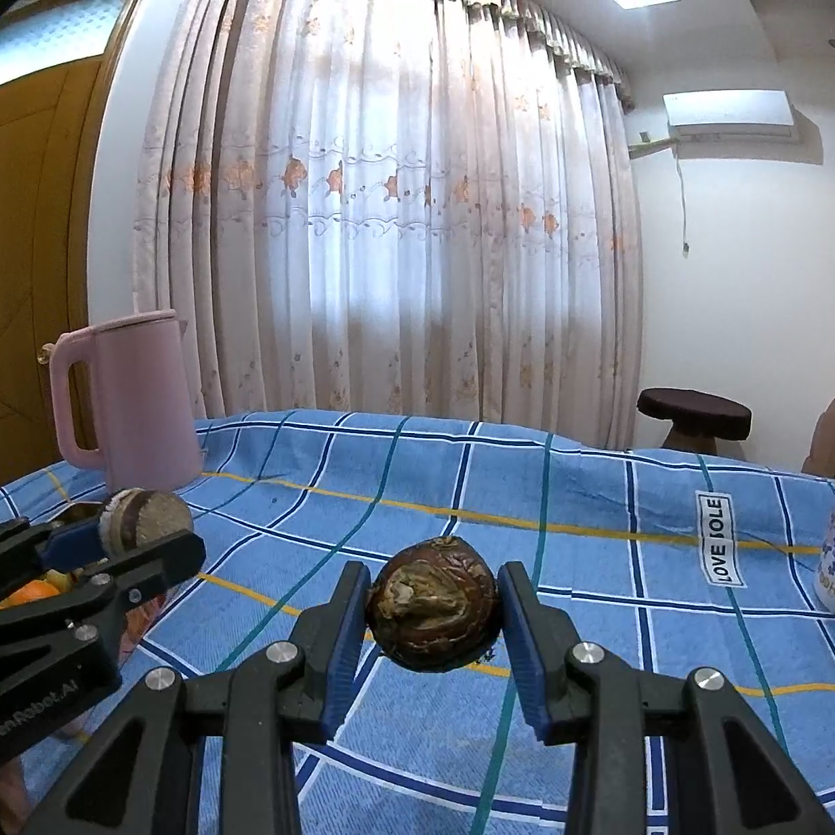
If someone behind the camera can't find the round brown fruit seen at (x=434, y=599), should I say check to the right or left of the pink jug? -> right
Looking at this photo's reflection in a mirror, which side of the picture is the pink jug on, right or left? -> right
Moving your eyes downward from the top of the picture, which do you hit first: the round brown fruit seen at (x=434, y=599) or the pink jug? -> the pink jug
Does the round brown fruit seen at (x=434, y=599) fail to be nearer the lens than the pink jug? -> no
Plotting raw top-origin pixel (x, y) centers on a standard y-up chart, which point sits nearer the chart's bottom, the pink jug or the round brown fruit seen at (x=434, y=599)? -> the pink jug
